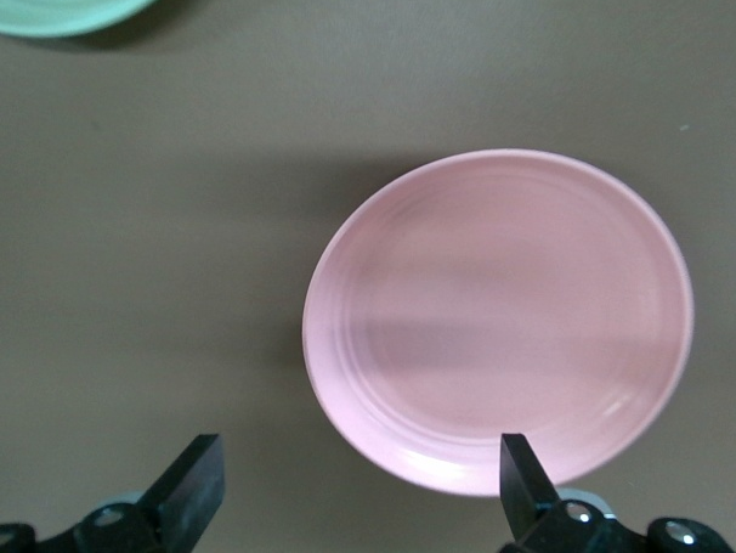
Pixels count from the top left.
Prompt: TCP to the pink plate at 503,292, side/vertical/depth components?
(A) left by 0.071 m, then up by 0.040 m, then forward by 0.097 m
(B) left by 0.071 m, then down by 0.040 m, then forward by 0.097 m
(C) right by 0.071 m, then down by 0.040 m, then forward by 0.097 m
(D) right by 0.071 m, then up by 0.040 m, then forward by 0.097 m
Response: (D) right by 0.071 m, then up by 0.040 m, then forward by 0.097 m

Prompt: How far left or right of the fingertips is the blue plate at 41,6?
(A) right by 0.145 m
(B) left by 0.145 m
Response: (B) left by 0.145 m

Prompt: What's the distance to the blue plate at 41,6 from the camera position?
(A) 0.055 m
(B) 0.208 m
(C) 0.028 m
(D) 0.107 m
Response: (B) 0.208 m

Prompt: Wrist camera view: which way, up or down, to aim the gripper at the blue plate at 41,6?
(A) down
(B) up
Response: (B) up

